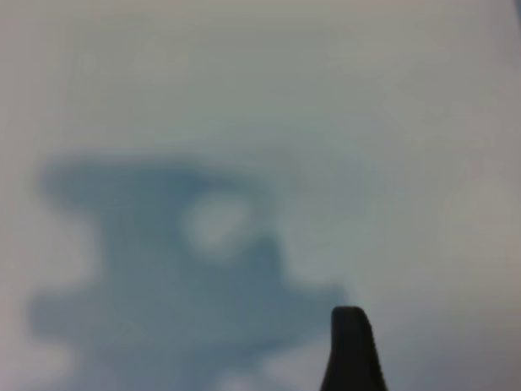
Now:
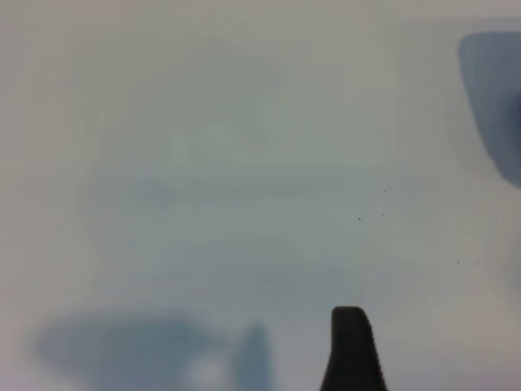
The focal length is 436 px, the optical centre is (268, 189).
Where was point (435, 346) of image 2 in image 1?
[445, 281]
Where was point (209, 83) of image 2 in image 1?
out of view
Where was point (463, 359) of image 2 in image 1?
[472, 293]
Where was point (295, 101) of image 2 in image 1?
out of view
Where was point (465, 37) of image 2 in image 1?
out of view
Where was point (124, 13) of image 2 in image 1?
out of view
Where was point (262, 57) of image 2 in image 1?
out of view
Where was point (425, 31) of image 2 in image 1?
out of view
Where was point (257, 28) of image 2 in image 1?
out of view
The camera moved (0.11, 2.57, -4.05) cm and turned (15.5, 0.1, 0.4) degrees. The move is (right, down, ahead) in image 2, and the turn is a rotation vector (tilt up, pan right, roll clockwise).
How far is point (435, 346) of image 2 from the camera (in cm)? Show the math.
Match in image 1: (445, 281)
Lens distortion: small
Without the rotation = (445, 281) rotated by (-15.5, -0.1, -0.4) degrees = (463, 414)
Parallax in y = 414 - 346 = 68 px
Pixels from centre = 414 - 189 = 225 px
Depth = (focal length × move down - pixels from centre × move ahead) / parallax = (436 × 2.57 - 225 × (-4.05)) / 68 = (1120.52 - (-911.25)) / 68 = 2031.77 / 68 = 29.9 cm
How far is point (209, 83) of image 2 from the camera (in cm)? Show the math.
Match in image 1: out of view, so can't triangulate
Depth ≈ 39.4 cm
